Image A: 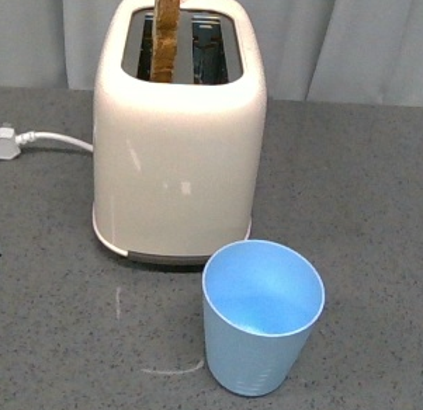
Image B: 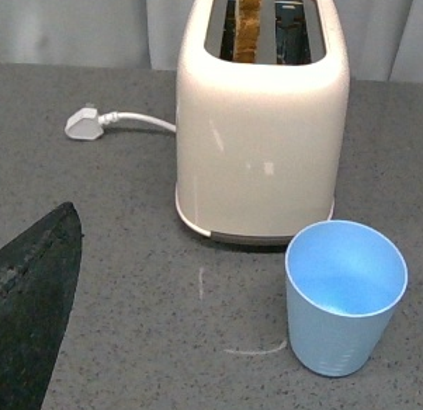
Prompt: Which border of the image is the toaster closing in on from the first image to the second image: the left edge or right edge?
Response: right edge

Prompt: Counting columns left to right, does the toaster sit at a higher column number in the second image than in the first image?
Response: yes

